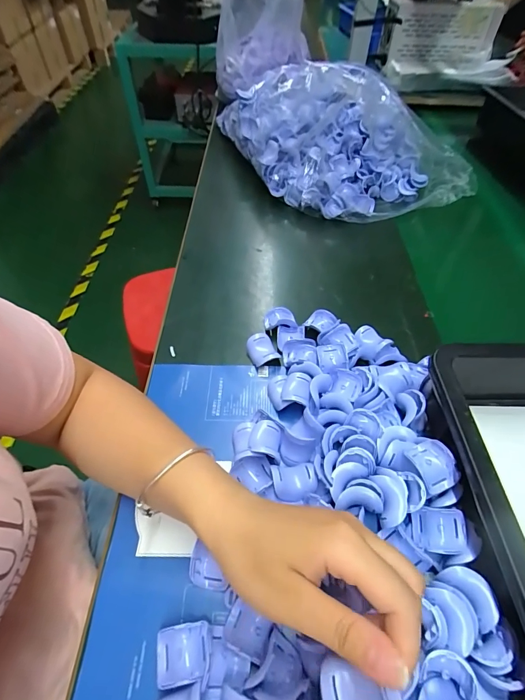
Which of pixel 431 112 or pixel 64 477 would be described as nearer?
pixel 64 477

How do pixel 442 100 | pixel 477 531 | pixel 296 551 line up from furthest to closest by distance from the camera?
pixel 442 100, pixel 477 531, pixel 296 551

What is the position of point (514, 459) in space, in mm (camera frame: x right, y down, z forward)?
(240, 104, 340)

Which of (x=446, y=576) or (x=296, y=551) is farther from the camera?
(x=446, y=576)

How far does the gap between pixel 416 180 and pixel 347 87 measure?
0.182 meters

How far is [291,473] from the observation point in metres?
0.316

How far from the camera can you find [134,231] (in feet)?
5.909

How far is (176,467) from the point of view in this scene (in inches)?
9.89

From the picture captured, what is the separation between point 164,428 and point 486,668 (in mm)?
265

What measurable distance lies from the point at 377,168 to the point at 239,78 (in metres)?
0.339

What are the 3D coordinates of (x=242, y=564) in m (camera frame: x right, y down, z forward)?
(-0.011, 0.117, 0.195)

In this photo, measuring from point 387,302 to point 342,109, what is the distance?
0.355m

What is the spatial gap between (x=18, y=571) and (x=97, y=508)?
21.0 cm

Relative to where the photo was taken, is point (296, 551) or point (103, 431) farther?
point (103, 431)

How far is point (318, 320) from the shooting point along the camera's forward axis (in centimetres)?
42.8

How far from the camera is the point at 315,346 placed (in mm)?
394

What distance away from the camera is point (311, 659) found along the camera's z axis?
231 millimetres

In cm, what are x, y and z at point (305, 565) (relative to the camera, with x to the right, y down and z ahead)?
(2.2, 11.1, 18.4)

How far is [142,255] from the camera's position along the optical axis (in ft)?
5.542

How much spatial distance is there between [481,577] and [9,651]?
356 millimetres

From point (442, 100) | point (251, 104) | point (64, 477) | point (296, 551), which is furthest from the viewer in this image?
point (442, 100)

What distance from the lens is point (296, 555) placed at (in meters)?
0.185

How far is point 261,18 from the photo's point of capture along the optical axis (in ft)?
2.213
